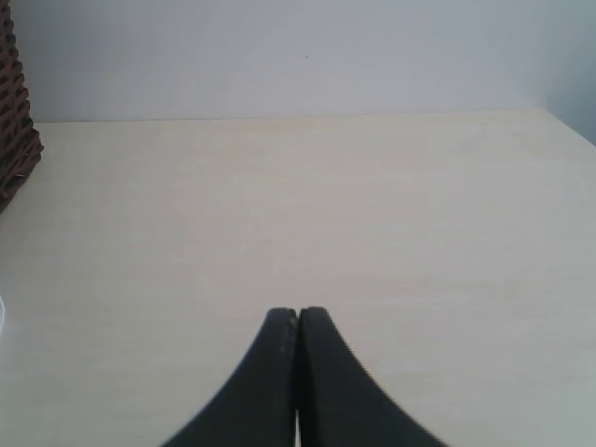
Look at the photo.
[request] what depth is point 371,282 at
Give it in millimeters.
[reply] Roughly 417 mm from the viewpoint.
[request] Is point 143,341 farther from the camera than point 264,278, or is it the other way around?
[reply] Point 264,278 lies farther out.
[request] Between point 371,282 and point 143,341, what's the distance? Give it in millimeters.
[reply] That's roughly 179 mm.
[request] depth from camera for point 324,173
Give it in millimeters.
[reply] Its depth is about 564 mm.
